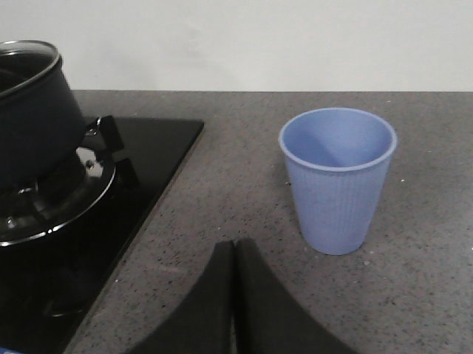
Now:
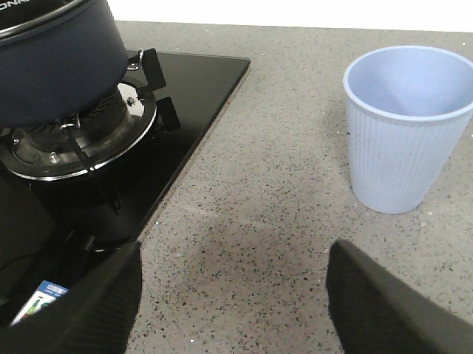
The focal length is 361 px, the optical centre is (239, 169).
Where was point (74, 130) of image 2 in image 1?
[32, 194]
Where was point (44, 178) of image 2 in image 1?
[1, 243]
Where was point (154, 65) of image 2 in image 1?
[112, 130]
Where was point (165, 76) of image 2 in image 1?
[124, 139]
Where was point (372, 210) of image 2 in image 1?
[321, 253]
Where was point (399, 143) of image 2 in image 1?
[331, 190]
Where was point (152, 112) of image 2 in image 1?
[111, 173]
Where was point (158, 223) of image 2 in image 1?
[118, 280]
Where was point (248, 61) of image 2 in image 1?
[202, 123]
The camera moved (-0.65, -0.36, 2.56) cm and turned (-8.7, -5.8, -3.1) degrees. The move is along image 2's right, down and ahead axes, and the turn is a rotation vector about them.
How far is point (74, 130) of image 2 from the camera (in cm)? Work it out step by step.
In image 1: (32, 194)
Lens distortion: small
Corrected for the turn = (32, 194) rotated by (8.7, 5.8, 3.1) degrees = (78, 129)
Shift in x = 78 − 74 = 4 px, too small to triangulate
Depth ≈ 36.0 cm
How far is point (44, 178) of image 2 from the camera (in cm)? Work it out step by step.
In image 1: (1, 243)
Lens distortion: small
Corrected for the turn = (1, 243) rotated by (8.7, 5.8, 3.1) degrees = (52, 174)
Shift in x = 52 − 44 = 8 px, too small to triangulate
Depth ≈ 36.1 cm
